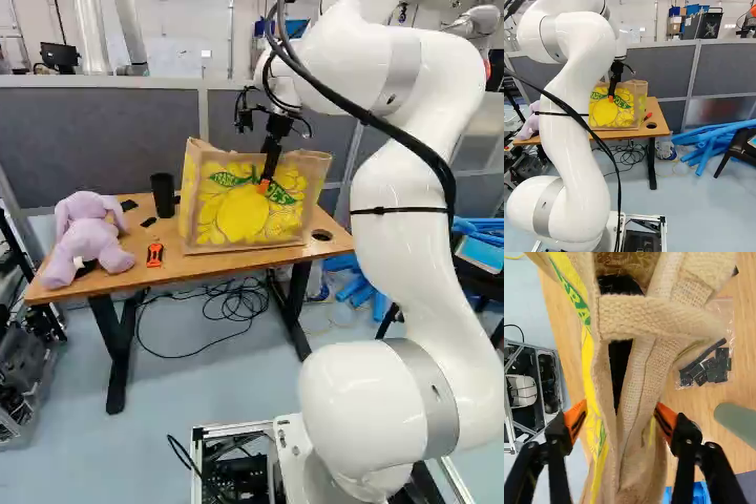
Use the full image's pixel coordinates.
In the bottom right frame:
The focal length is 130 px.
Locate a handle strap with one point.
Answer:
(651, 317)

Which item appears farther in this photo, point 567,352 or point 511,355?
point 511,355

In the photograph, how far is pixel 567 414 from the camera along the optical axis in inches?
5.79

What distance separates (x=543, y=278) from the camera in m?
0.321

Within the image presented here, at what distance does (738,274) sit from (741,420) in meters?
0.385

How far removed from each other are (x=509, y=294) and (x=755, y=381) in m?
1.639

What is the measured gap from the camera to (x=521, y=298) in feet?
3.168

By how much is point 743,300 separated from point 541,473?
1827 mm

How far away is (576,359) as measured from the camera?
356 mm

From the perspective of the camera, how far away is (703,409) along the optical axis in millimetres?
383

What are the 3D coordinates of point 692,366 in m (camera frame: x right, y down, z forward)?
(0.172, -0.032, 0.362)

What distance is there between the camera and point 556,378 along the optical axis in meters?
0.965

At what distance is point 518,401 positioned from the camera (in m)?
0.619

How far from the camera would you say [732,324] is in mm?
364

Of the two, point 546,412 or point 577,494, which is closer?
point 546,412

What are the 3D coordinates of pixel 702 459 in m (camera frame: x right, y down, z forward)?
(0.063, 0.071, 0.110)

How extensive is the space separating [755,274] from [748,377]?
11.30 inches

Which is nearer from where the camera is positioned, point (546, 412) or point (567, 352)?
point (567, 352)
